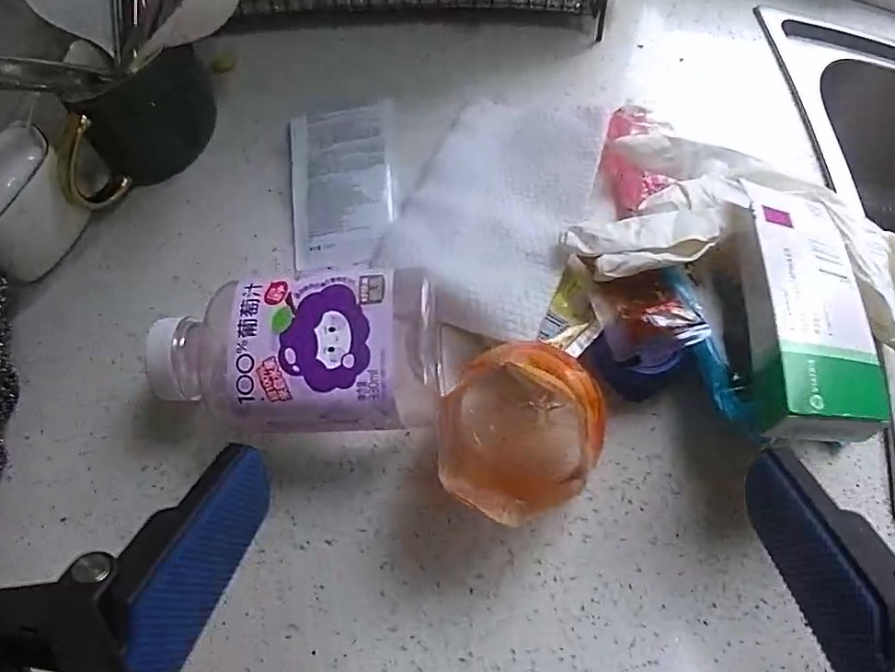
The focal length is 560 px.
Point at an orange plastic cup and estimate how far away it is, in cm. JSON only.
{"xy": [521, 443], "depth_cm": 18.5}
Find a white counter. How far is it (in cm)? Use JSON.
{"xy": [401, 630], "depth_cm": 20.1}
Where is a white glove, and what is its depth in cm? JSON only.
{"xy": [688, 215], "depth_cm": 26.3}
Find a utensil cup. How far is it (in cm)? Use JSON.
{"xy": [154, 106], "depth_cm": 26.0}
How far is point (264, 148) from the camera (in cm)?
31.6
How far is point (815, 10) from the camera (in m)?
0.419
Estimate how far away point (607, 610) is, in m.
0.208
